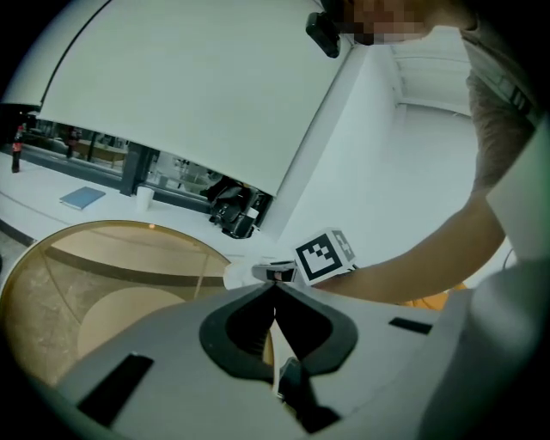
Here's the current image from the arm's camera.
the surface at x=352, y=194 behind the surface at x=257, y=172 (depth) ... 36.3 cm
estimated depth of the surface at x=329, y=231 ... 17.8 cm
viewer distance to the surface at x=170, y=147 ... 48.2 cm
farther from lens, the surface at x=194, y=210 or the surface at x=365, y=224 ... the surface at x=365, y=224
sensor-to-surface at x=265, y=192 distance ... 89.8 cm
